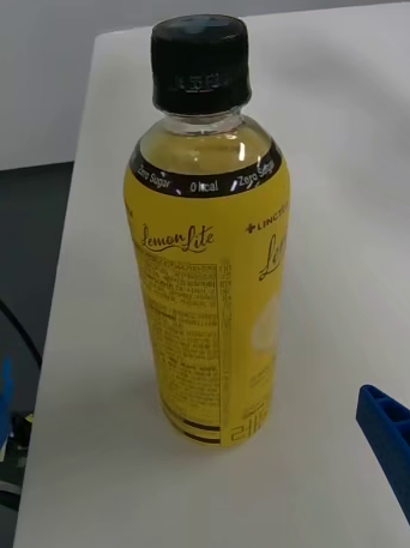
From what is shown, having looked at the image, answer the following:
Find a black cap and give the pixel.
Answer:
(200, 61)

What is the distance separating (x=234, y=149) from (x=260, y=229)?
0.03 m

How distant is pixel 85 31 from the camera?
60.48 inches

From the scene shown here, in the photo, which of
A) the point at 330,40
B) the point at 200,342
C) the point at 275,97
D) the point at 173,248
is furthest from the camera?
the point at 330,40

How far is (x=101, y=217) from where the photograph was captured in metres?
0.41

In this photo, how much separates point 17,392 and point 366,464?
103.5cm

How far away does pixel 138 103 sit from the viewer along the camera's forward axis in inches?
23.10

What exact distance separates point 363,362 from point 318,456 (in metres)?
0.07

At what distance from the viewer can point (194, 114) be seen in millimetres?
143

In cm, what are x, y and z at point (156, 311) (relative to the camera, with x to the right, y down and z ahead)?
(-2.0, 1.5, 19.2)

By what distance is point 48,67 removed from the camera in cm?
159.0

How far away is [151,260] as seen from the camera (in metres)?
0.17

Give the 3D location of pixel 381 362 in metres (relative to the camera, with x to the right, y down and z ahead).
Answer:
(0.108, 0.054, 0.294)

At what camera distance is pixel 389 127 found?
20.49 inches

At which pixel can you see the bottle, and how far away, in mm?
(210, 251), 160 mm

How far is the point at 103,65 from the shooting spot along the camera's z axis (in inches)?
27.12

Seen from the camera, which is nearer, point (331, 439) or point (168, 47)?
point (168, 47)

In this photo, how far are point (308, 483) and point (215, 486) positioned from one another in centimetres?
4.7

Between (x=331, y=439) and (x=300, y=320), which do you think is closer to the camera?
(x=331, y=439)
